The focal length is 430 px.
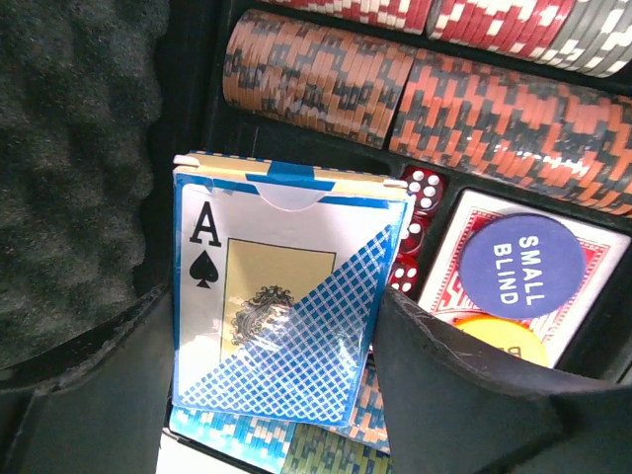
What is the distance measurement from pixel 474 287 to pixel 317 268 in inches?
3.76

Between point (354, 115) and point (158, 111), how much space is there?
82 millimetres

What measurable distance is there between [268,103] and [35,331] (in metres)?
0.131

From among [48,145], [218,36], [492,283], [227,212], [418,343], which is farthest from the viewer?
[492,283]

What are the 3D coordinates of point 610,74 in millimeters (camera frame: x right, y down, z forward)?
(99, -55, 152)

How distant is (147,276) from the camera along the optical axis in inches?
8.14

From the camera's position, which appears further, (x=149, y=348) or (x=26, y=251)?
(x=26, y=251)

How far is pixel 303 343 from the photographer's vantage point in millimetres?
136

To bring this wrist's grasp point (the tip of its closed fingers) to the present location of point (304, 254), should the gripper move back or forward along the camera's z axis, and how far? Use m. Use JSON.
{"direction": "back", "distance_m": 0.026}

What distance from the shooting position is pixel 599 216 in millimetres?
174

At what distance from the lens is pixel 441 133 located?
156 mm

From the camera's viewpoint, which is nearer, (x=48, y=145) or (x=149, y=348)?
(x=149, y=348)

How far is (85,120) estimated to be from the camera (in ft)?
0.486

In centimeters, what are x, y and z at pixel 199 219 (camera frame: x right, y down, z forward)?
(-3.3, -0.5, 11.8)

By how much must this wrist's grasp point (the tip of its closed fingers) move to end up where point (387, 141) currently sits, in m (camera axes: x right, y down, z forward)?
(0.042, -0.055, 0.019)

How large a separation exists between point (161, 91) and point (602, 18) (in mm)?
157

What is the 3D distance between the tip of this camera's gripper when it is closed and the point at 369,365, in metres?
0.090

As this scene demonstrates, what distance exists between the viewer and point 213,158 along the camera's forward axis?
11.7 cm

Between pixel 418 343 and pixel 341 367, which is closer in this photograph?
pixel 418 343

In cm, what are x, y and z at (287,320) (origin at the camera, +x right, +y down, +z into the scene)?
(-0.9, 2.6, 13.2)

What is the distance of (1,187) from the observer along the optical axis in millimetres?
128

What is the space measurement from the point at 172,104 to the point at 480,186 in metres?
0.133

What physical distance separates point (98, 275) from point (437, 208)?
15.3cm

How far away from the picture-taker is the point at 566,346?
0.638 ft

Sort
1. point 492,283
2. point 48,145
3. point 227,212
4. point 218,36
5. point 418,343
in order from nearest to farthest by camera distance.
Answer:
point 418,343, point 227,212, point 48,145, point 218,36, point 492,283

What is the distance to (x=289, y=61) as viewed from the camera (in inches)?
6.18

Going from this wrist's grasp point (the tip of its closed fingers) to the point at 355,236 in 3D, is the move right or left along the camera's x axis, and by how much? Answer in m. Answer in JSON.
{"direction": "right", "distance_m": 0.025}
